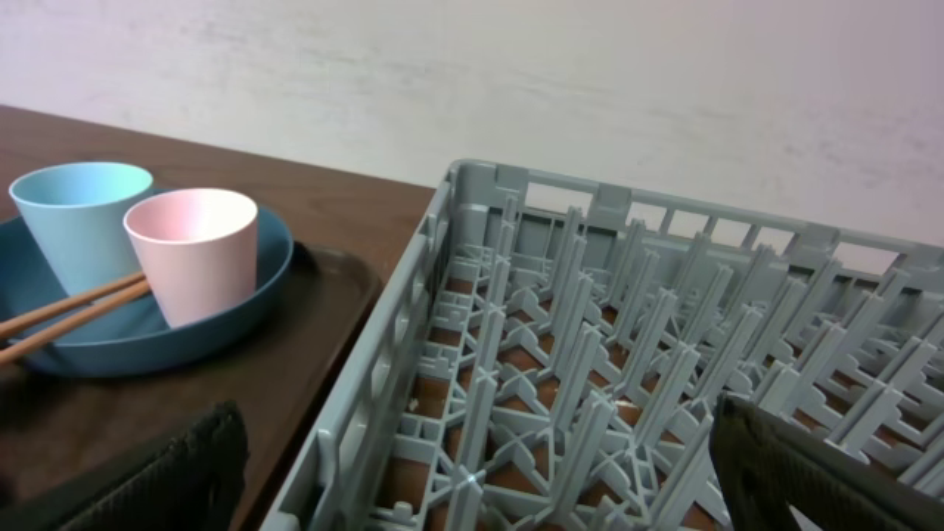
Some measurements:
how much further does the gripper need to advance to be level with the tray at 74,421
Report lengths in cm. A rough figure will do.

13 centimetres

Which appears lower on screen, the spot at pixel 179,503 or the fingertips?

the spot at pixel 179,503

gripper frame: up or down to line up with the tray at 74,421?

down

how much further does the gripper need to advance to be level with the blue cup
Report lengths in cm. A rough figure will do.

20 centimetres

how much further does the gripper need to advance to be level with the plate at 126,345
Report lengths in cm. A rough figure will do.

14 centimetres

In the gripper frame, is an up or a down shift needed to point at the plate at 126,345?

down

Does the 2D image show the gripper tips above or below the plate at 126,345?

below

